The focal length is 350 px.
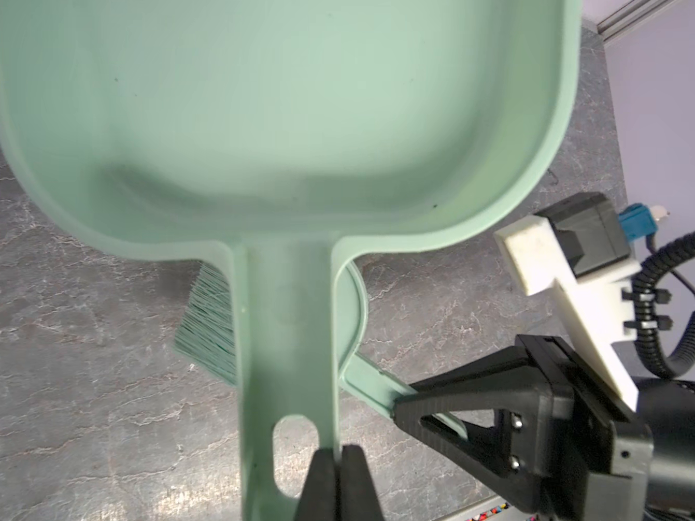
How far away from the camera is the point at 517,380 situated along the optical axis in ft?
0.590

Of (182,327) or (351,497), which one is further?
(182,327)

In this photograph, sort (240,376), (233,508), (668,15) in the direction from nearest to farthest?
(240,376), (233,508), (668,15)

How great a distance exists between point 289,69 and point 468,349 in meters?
0.419

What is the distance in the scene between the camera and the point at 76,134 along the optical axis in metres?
0.105

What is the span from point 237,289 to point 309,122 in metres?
0.064

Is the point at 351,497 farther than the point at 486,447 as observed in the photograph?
No

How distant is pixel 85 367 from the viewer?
0.884 ft

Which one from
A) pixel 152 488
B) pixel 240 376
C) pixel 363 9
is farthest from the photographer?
pixel 152 488

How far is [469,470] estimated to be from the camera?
0.191 m

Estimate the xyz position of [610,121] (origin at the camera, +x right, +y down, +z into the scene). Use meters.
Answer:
(0.513, -0.254, 0.719)

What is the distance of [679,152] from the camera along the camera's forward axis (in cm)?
66.7

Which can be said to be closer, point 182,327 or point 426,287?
point 182,327

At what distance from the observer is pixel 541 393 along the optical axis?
16.9 cm

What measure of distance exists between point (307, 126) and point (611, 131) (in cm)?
81.5

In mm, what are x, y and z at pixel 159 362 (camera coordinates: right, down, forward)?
(-164, 83, 294)

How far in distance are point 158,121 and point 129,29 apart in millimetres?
28

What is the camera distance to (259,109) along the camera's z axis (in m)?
0.120

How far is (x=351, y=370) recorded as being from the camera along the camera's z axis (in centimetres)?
21.3

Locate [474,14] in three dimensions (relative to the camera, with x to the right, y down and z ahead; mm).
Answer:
(38, -70, 111)

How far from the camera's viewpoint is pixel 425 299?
437mm
